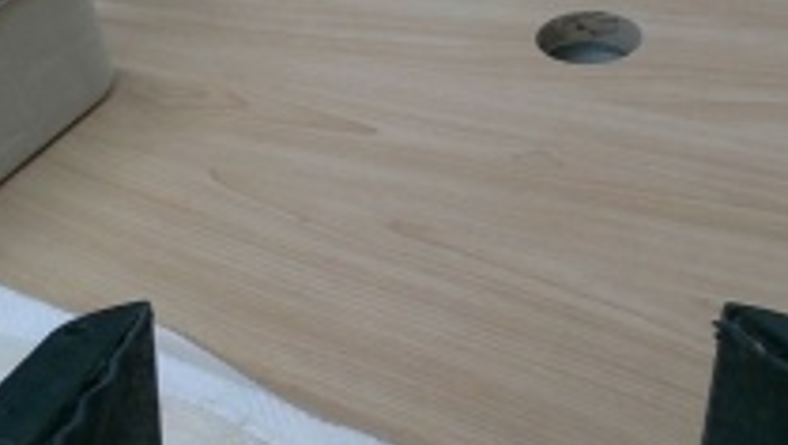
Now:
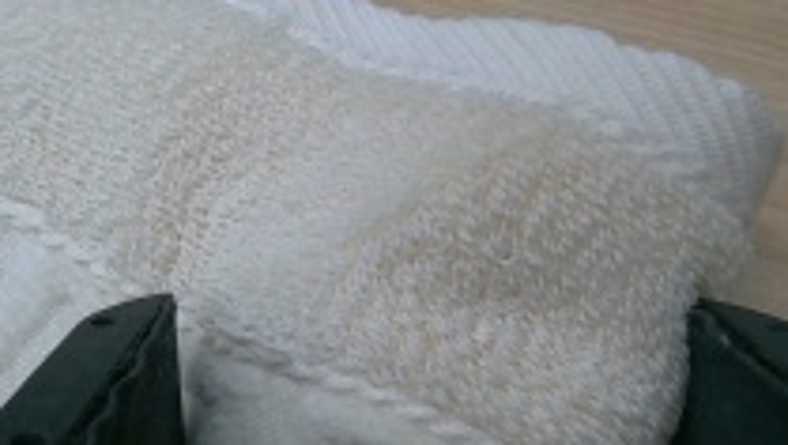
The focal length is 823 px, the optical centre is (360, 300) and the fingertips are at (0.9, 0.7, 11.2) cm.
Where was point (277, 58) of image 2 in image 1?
[239, 442]
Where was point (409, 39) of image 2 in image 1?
[310, 434]
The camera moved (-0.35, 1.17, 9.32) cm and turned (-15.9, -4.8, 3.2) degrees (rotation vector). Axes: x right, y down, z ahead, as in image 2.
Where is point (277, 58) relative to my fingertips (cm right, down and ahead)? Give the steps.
Same point in image 1: (239, 442)
Lens distortion: small
Without the rotation = (239, 442) rotated by (15.9, 4.8, -3.2) degrees = (312, 216)
Shift in y = 216 − 58 = 158 px
Pixels from centre = 216 − 300 = -84 px
Depth = (focal length × move down − pixels from centre × move ahead) ÷ shift = (823 × 1.17 − (-84) × 9.32) ÷ 158 = (962.91 − (-782.88)) ÷ 158 = 1745.79 ÷ 158 = 11.0 cm
Right of the camera = (x − centre x) × depth ÷ focal length = (277 − 360) × 11.0 ÷ 823 = -1.1 cm
Down from the camera = (y − centre y) × depth ÷ focal length = (58 − 300) × 11.0 ÷ 823 = -3.2 cm
Offset = (right, down, depth) − fingertips = (-1.1, -3.2, 11.0) − (0.9, 0.7, 11.2) = (-2.0, -3.9, -0.2) cm
Between the fingers? no
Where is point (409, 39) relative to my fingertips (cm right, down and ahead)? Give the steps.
Same point in image 1: (310, 434)
Lens distortion: small
Without the rotation = (310, 434) rotated by (15.9, 4.8, -3.2) degrees = (381, 205)
Shift in y = 205 − 39 = 166 px
Pixels from centre = 205 − 300 = -95 px
Depth = (focal length × move down − pixels from centre × move ahead) ÷ shift = (823 × 1.17 − (-95) × 9.32) ÷ 166 = (962.91 − (-885.4)) ÷ 166 = 1848.31 ÷ 166 = 11.1 cm
Right of the camera = (x − centre x) × depth ÷ focal length = (409 − 360) × 11.1 ÷ 823 = 0.7 cm
Down from the camera = (y − centre y) × depth ÷ focal length = (39 − 300) × 11.1 ÷ 823 = -3.5 cm
Offset = (right, down, depth) − fingertips = (0.7, -3.5, 11.1) − (0.9, 0.7, 11.2) = (-0.2, -4.2, -0.1) cm
Between the fingers? no
